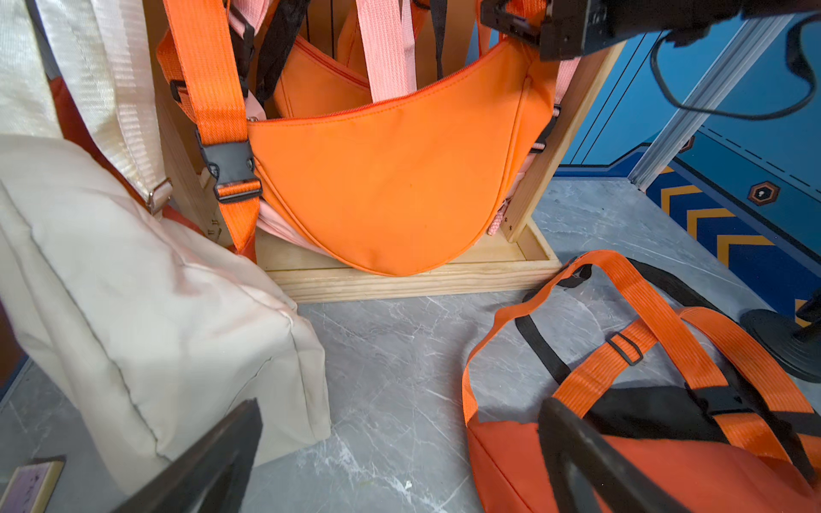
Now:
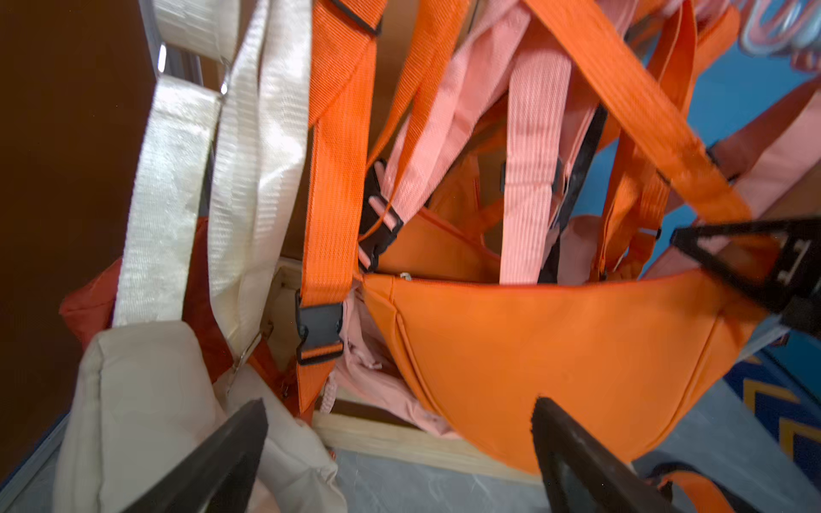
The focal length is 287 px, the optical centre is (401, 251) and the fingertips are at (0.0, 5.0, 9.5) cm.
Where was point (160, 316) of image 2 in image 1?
[34, 133]
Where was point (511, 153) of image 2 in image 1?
out of view
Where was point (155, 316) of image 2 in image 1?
[29, 133]
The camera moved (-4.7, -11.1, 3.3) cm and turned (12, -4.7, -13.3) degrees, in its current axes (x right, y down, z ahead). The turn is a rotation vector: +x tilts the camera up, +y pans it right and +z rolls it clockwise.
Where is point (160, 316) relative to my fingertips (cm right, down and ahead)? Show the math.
Same point in image 1: (34, 133)
Lens distortion: small
Without the rotation = (34, 133) rotated by (-12, 4.7, 13.3) degrees = (139, 141)
Disparity in y = 141 - 316 = -175 px
Pixels from centre = 141 - 251 = -110 px
Depth = (focal length * move down - pixels from centre * move ahead) / disparity = (287 * (-11.1) - (-110) * 3.3) / (-175) = (-3185.7 - (-363)) / (-175) = -2822.7 / (-175) = 16.1 cm
Right of the camera ~ -13.5 cm
Down from the camera ~ 3.4 cm
Offset = (right, down, depth) - fingertips = (-13.5, 3.4, 16.1) - (0.0, 5.0, 9.5) = (-13.5, -1.6, 6.6) cm
Between the fingers? no
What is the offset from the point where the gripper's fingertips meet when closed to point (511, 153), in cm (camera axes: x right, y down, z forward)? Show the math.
Same point in image 1: out of view, so can't triangulate
Depth ~ 22.4 cm
Right of the camera ~ 8.6 cm
Down from the camera ~ -7.2 cm
Offset = (right, down, depth) - fingertips = (8.6, -7.2, 22.4) - (0.0, 5.0, 9.5) = (8.6, -12.2, 12.9) cm
Between the fingers? no
